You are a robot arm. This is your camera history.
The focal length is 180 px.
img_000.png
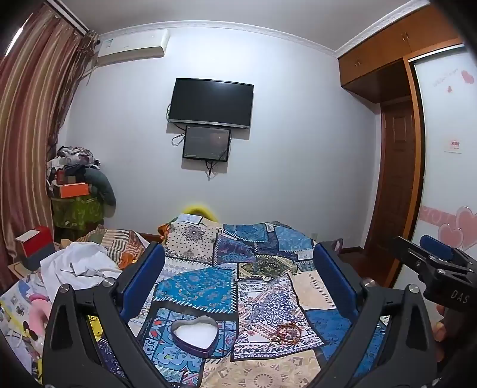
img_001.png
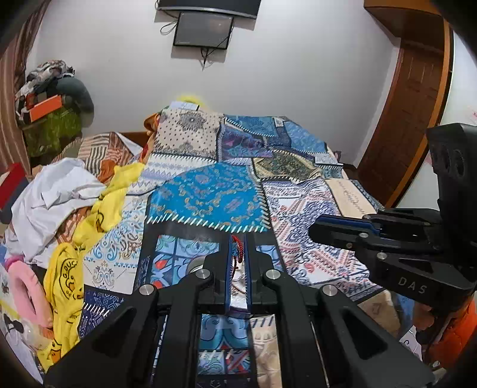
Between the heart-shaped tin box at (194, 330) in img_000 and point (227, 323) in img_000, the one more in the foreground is the heart-shaped tin box at (194, 330) in img_000.
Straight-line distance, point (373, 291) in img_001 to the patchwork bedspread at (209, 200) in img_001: 32 centimeters.
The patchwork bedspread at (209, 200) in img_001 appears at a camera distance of 35 centimeters.
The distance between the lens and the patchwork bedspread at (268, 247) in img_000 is 89 centimeters.
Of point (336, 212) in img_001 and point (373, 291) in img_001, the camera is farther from point (336, 212) in img_001.
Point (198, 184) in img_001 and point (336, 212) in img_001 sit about 29 centimeters from each other.
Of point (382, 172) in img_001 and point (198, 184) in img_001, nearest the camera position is point (198, 184) in img_001.
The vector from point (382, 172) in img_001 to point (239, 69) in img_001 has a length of 182 centimeters.
